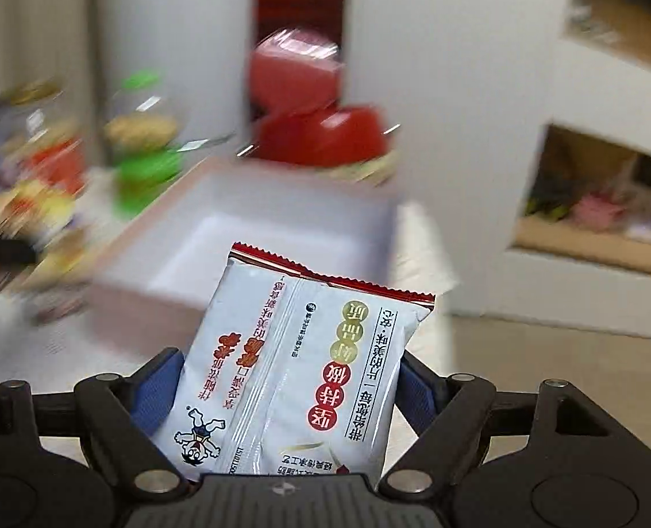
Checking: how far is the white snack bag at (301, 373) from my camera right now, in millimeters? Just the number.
111
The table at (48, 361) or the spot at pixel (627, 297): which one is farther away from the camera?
spot at pixel (627, 297)
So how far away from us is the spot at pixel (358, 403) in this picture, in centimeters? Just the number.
10.9
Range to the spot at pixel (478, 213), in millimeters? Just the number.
965
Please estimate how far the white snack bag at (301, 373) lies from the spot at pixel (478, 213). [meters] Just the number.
0.942
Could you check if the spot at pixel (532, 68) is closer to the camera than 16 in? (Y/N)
N
